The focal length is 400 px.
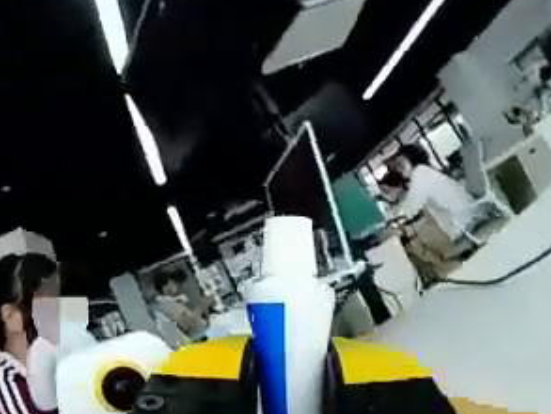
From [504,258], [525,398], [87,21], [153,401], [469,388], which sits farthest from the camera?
[87,21]

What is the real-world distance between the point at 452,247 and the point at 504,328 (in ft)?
7.56

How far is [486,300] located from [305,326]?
448 mm

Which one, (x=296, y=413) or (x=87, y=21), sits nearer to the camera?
(x=296, y=413)

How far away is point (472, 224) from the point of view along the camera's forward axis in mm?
2400

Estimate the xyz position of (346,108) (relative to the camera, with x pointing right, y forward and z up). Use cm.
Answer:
(39.6, 213.3, 54.4)

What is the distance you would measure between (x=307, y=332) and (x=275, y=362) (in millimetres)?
13

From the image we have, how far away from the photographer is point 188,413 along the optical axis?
0.07 m

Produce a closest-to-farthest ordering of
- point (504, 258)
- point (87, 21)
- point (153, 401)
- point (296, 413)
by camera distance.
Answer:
point (153, 401) < point (296, 413) < point (504, 258) < point (87, 21)

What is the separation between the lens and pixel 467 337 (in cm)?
38.6

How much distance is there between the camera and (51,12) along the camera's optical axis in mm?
2319

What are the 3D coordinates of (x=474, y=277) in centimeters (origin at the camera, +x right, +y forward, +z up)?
(32.5, 59.1, -12.1)

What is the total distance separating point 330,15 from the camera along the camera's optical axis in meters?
3.46

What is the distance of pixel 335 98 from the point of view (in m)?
2.15

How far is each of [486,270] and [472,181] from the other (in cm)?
212.0

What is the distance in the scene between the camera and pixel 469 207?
2387 mm

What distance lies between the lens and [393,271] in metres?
2.22

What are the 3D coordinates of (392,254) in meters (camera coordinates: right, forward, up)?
(0.680, 2.262, -0.288)

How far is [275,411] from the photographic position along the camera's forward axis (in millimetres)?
107

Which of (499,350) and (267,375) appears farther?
(499,350)

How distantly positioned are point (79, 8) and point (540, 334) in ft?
10.31

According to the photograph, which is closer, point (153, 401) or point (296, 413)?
point (153, 401)

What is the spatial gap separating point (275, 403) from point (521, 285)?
44.7cm
